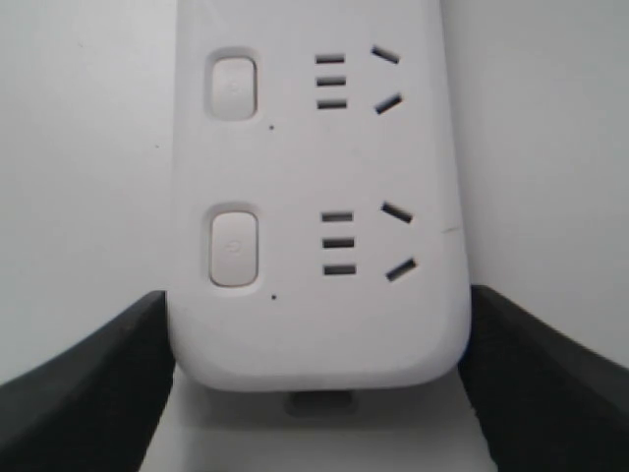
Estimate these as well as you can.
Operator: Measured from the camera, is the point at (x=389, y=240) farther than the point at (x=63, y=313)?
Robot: no
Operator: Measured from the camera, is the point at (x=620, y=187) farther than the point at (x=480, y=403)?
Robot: yes
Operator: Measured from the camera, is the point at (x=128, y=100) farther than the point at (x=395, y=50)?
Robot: yes
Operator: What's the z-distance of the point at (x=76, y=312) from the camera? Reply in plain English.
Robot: The estimated depth of the point at (x=76, y=312) from the camera is 14.0 cm.
